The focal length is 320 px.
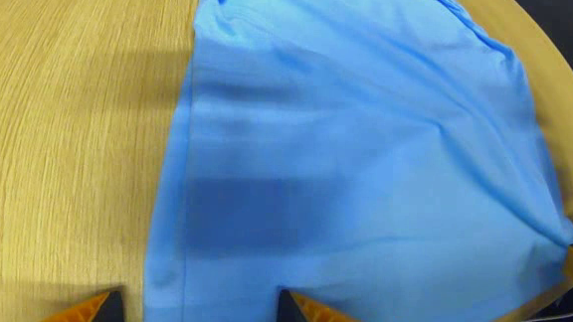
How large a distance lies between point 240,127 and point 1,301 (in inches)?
6.86

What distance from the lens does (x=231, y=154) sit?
0.530 ft

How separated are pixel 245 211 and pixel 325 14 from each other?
0.637ft

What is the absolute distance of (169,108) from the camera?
0.175 meters

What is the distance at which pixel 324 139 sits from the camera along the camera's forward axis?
178 millimetres

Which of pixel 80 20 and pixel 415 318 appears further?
pixel 80 20

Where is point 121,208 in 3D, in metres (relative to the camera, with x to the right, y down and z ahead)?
(-0.083, 0.027, 0.144)

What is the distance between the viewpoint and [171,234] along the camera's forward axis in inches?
5.45

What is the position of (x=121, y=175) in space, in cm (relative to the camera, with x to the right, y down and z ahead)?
(-8.6, 0.8, 15.1)

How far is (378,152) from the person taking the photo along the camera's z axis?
0.597ft

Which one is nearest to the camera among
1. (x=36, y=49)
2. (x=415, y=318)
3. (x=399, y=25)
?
(x=415, y=318)

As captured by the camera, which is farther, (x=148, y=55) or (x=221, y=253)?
(x=148, y=55)

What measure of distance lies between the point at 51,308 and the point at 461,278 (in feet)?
0.762

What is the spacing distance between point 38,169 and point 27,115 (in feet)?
0.153

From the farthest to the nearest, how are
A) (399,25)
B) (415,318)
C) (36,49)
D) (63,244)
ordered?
1. (399,25)
2. (36,49)
3. (415,318)
4. (63,244)

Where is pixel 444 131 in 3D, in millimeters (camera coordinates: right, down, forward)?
(111, -24, 201)

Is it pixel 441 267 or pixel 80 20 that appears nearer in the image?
pixel 441 267

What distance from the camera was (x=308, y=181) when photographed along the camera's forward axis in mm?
164

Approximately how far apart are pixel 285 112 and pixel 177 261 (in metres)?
0.108

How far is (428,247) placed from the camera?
0.165m

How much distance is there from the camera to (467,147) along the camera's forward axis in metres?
0.200

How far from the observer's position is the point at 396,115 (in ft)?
0.649
